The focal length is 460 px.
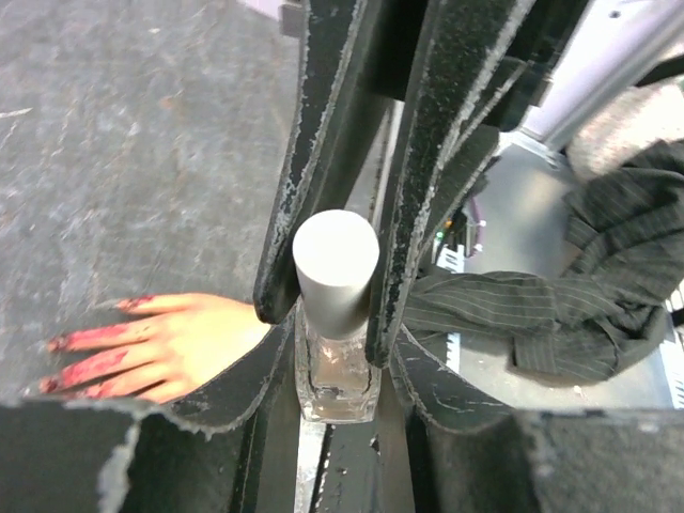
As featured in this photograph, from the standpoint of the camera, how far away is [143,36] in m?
0.57

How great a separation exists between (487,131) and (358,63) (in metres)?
0.06

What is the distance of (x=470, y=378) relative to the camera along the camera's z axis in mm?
500

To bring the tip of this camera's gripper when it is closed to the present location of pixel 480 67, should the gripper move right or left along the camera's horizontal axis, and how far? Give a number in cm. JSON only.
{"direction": "right", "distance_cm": 2.3}

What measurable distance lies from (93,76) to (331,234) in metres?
0.54

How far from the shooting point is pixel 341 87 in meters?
0.08

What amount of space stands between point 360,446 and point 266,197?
0.28 metres

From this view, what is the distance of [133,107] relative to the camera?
508 mm

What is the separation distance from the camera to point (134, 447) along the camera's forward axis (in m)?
0.03

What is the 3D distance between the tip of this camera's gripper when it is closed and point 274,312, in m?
0.06

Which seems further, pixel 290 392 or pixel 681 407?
pixel 681 407

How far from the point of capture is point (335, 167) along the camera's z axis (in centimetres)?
8.7

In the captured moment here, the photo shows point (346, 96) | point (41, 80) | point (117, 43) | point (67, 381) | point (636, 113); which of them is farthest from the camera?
point (636, 113)

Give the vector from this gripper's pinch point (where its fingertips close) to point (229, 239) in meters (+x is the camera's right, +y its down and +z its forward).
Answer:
(-0.114, -0.036, 0.321)

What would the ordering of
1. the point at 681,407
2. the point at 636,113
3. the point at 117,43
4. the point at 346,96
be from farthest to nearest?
the point at 636,113 → the point at 681,407 → the point at 117,43 → the point at 346,96

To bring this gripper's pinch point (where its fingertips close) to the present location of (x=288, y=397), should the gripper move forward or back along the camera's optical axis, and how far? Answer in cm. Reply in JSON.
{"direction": "back", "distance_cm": 5.9}

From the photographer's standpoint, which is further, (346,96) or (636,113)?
(636,113)

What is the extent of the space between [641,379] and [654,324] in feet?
0.26

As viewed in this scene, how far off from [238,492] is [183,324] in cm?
33.7

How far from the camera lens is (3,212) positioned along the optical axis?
0.40m

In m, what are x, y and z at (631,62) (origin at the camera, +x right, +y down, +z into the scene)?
(0.428, -0.287, 0.674)

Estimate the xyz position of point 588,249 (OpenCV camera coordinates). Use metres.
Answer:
(0.353, -0.010, 0.656)

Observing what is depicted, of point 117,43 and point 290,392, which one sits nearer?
point 290,392

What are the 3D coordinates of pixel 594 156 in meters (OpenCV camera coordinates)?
(0.412, -0.163, 0.746)

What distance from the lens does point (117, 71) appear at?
524mm

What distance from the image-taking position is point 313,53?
81 millimetres

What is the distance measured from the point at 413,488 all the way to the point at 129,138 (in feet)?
1.65
